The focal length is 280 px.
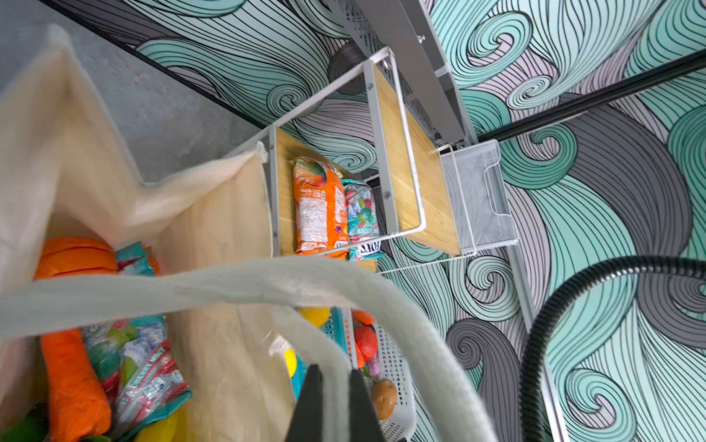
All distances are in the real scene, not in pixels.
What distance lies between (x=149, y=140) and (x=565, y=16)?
0.740 meters

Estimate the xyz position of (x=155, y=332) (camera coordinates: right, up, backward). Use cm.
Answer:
(-20.1, -10.6, -27.2)

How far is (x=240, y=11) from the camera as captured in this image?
43.2 cm

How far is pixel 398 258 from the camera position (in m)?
0.963

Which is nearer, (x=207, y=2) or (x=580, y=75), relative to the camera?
(x=207, y=2)

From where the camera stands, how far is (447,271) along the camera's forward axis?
880 mm

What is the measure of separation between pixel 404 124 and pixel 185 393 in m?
0.340

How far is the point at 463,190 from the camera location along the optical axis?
825mm

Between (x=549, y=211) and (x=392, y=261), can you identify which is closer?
(x=549, y=211)

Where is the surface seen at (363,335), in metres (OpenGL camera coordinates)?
(0.023, -0.265, -0.709)

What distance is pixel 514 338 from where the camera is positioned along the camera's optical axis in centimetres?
77.6

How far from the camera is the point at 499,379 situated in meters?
0.781

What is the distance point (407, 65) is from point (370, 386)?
66.8cm

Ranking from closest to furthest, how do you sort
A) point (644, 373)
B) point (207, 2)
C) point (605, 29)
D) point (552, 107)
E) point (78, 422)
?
point (78, 422), point (207, 2), point (605, 29), point (644, 373), point (552, 107)

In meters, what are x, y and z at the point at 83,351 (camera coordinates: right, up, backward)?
(-0.242, -0.109, -0.234)

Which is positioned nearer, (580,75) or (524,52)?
(524,52)

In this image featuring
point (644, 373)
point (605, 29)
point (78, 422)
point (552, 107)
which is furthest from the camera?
point (552, 107)

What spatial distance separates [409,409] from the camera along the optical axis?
739 millimetres

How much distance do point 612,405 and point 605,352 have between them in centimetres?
10.3

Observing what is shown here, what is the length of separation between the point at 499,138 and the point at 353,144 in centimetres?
42.0

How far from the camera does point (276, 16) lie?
0.451 meters

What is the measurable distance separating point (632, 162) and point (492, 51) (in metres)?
0.448

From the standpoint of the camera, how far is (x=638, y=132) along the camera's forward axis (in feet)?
2.368
